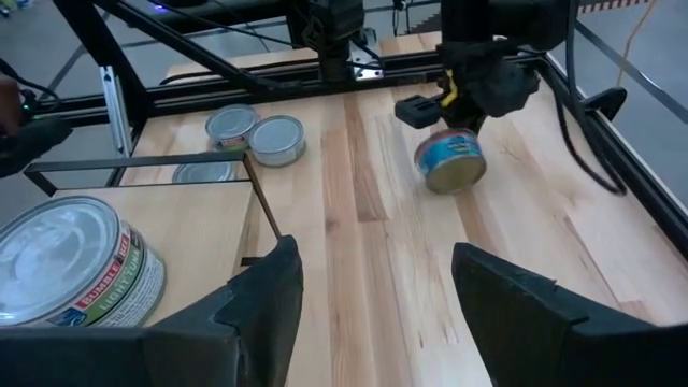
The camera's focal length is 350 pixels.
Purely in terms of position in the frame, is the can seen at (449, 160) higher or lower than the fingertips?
The can seen at (449, 160) is higher in the frame.

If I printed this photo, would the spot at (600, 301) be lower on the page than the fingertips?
Yes.

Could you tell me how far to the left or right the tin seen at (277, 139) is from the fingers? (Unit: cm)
Close to 12 centimeters to the left.

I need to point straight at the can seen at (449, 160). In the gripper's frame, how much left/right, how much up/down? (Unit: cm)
It's 11 centimeters to the right and 5 centimeters down.

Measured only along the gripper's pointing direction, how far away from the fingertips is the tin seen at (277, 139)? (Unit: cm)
43 centimeters from the fingertips.

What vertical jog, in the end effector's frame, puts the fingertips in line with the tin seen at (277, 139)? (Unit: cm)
The up/down offset of the tin seen at (277, 139) from the tool axis, in gripper coordinates, is 5 centimeters down.

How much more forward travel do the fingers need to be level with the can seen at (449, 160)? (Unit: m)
Estimated 0.31 meters.

